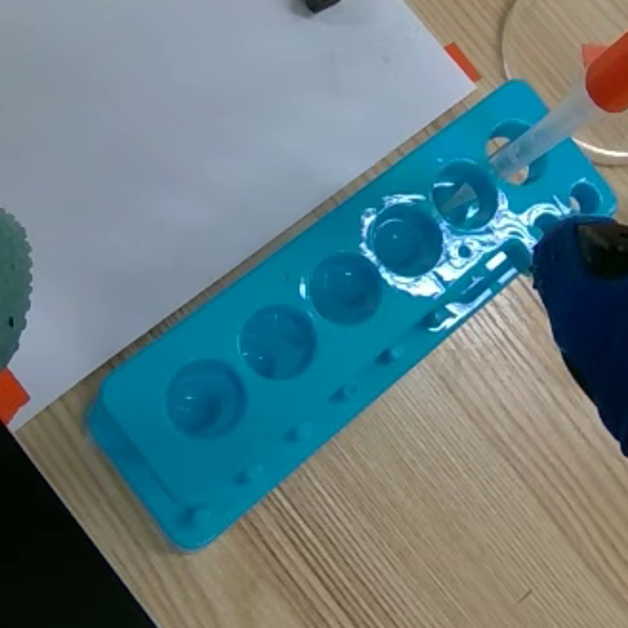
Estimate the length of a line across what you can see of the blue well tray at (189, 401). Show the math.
True span ≈ 5.8 cm
Opposite edges: (291, 240), (399, 375)
Span in the image = √((399 − 291)² + (375 − 240)²) = 173 px
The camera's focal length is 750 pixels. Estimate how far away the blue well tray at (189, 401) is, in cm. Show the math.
Distance = focal length × true span ÷ span in the image = 750 × 5.8 ÷ 173 = 25.1 cm
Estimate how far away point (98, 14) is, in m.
0.274
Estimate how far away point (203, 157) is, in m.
0.270
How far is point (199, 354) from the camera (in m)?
0.234
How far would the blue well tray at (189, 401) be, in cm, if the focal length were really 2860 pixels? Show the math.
Distance = focal length × true span ÷ span in the image = 2860 × 5.8 ÷ 173 = 95.9 cm
